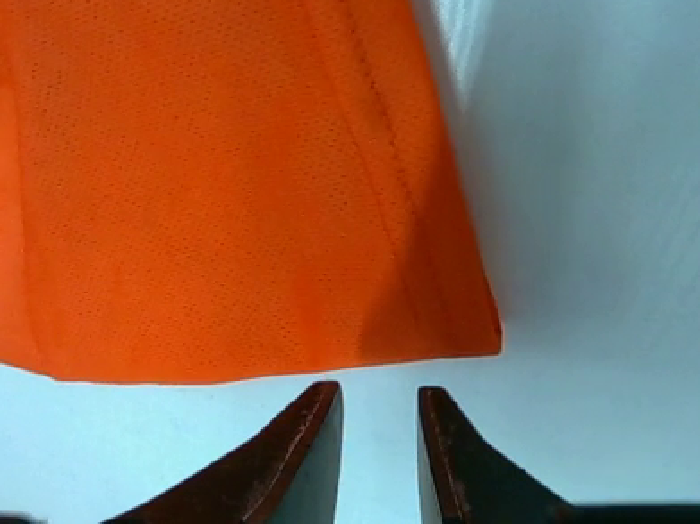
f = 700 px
Of point [124, 278] and point [294, 56], the more distant from the viewpoint is point [124, 278].
Of point [99, 31] and point [147, 363], the one farther from the camera is point [147, 363].
Point [312, 0] lies at roughly 13cm from the camera.
